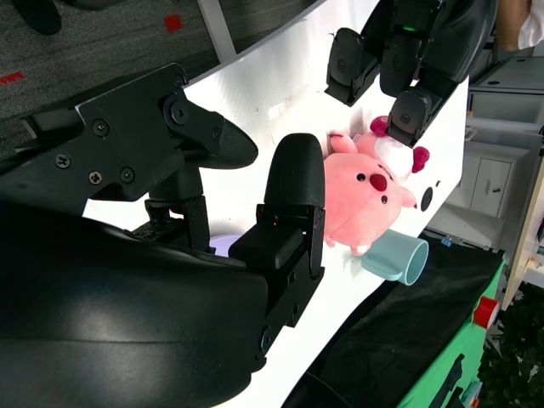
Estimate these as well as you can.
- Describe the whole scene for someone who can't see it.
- A black gripper fills the left side of the view, and another black robotic gripper reaches in from the top. Between them is a white tabletop with a pink stuffed animal, a pale blue cup and part of a purple object. Around the table are dark grey carpet, white cabinets, black cloth and a patch of bright green.
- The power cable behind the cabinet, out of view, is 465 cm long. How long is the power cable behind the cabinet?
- 465 cm
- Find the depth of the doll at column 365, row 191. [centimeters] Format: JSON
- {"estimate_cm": 40.1}
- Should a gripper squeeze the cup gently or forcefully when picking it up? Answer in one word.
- Gently
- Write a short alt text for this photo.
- Black robot grippers reach over a white table holding a pink plush toy and a light blue cup.
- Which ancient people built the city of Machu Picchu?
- Machu Picchu was built by the Inca in the fifteenth century.
